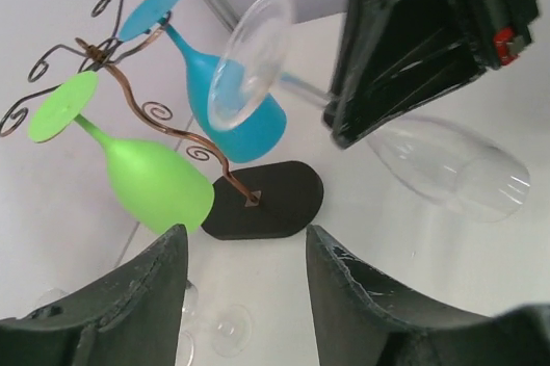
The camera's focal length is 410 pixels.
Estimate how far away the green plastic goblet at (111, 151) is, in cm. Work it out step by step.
True size ≈ 18.2 cm
Opposite edges: (51, 94), (194, 230)
Apparent size = √((194 - 51)² + (230 - 94)²) = 197 px
Depth = focal length × true size / apparent size = 410 × 18.2 / 197 = 37.9 cm
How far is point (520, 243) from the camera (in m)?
0.397
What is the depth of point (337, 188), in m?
0.562
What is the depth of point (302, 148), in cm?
64.4
